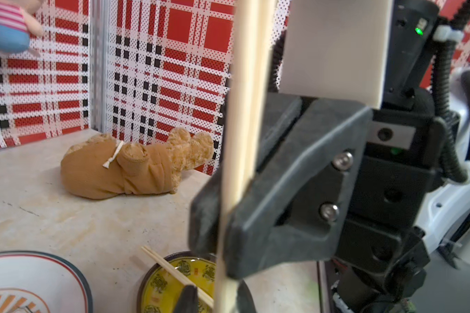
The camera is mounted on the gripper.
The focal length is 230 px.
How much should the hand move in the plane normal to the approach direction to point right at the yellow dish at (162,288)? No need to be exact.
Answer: Left by 7 cm, then down by 19 cm.
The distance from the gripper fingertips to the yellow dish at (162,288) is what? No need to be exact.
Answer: 25 cm.
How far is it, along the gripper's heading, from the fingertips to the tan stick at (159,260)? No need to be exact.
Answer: 17 cm.
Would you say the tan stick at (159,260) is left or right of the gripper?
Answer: Left.
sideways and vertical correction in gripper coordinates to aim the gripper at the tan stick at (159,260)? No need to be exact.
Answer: Left by 7 cm, then down by 18 cm.
